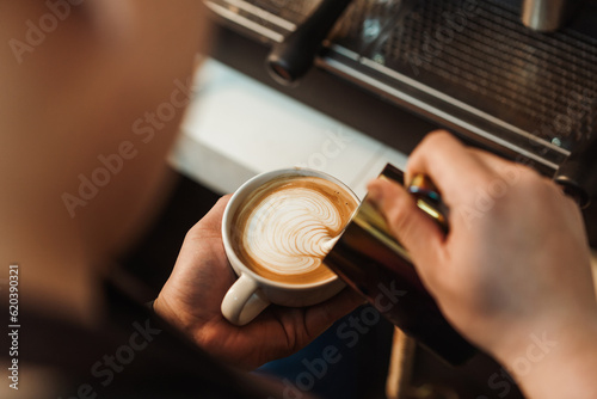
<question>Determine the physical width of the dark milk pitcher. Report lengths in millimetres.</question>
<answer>68 mm</answer>
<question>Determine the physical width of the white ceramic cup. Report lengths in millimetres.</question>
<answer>100 mm</answer>
